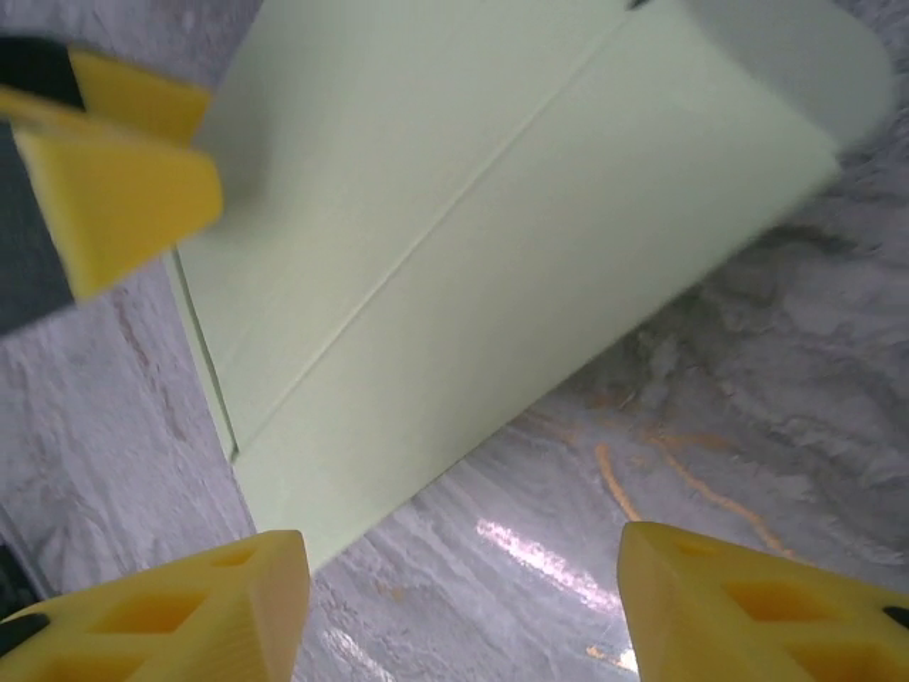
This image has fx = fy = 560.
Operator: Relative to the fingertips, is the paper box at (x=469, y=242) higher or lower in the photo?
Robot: In the photo, the paper box at (x=469, y=242) appears higher than the fingertips.
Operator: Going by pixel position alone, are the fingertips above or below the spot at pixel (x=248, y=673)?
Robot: In the picture, the fingertips are above the spot at pixel (x=248, y=673).
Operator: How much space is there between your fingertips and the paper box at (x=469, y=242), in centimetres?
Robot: Around 5.6 centimetres to the paper box at (x=469, y=242).
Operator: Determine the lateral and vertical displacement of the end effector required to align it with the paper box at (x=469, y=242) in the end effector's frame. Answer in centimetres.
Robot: It's 0.2 centimetres to the right and 4.3 centimetres up.
